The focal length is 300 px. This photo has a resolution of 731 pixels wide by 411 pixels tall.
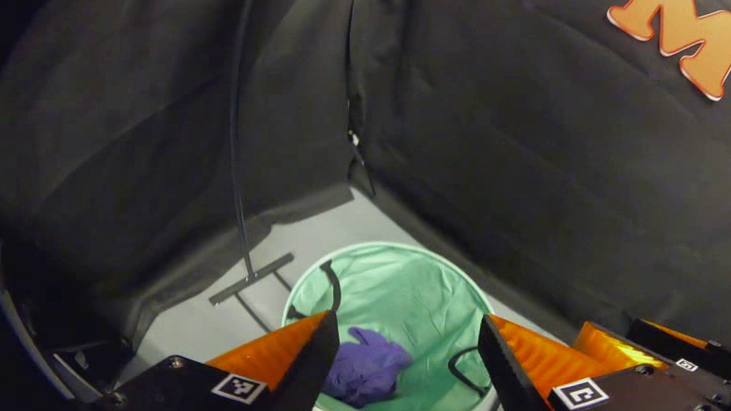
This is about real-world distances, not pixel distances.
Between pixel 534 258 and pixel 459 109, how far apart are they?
1.812ft

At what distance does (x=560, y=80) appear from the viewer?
19.15 inches

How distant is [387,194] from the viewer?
3.551 ft

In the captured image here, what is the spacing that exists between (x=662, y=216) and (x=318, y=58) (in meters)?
1.042

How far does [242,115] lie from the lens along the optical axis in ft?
2.354

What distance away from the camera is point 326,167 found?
101.7cm

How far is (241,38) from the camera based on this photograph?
0.336 meters

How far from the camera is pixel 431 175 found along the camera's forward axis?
89.6cm

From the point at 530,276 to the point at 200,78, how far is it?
43.63 inches

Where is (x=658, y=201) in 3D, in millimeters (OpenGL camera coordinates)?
(677, 3, -436)

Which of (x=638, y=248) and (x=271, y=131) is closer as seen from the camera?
(x=638, y=248)

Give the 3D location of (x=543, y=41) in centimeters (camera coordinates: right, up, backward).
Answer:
(37.1, 41.1, -46.2)

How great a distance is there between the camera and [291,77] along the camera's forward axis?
0.739 meters

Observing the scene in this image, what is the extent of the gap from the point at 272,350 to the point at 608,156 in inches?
28.52

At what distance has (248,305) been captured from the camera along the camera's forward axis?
37.64 inches

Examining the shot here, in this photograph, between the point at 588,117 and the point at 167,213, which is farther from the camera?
the point at 167,213

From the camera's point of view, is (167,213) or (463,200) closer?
(167,213)

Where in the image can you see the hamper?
(416,292)
